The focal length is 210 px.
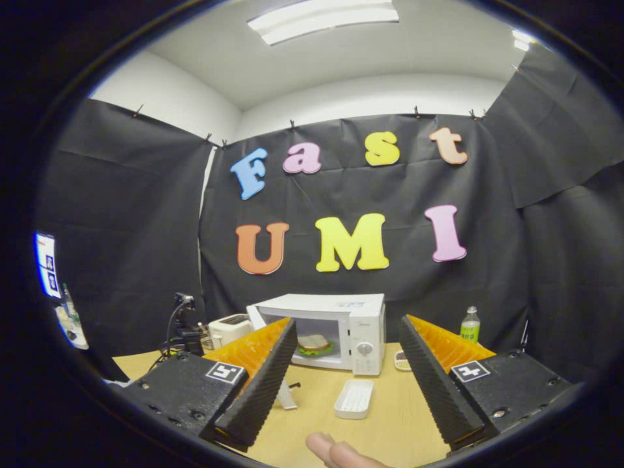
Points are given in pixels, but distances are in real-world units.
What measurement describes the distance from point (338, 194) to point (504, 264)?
3.195 ft

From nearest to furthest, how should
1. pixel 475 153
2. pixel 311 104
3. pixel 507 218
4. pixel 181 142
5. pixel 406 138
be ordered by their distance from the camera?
pixel 507 218, pixel 475 153, pixel 406 138, pixel 181 142, pixel 311 104

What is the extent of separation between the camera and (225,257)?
3.670 ft

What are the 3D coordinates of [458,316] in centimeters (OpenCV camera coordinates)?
(67.5, 44.4, 72.6)

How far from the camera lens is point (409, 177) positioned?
3.204 ft

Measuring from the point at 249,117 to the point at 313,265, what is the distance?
7.111ft

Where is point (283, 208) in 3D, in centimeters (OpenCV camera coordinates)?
(-16.2, -16.4, 116.2)

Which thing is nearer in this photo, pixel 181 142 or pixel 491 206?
pixel 491 206

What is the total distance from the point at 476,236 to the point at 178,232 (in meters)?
1.623

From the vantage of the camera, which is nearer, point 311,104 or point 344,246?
point 344,246

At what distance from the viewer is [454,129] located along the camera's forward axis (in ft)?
2.979

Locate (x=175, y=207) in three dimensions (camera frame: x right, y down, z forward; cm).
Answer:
(-86.0, -18.7, 109.4)

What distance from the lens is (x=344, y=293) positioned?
0.964m

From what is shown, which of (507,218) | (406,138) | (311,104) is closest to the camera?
(507,218)

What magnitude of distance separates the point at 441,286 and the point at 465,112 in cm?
134.5

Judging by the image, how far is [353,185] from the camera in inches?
42.64

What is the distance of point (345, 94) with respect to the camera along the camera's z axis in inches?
64.36

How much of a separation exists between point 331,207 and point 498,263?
939 millimetres

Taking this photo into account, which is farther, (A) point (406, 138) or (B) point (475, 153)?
(A) point (406, 138)

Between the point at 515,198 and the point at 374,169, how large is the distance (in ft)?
2.674

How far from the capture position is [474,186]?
80.1 cm

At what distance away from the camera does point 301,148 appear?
3.984 feet

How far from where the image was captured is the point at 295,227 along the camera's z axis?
1.128 meters
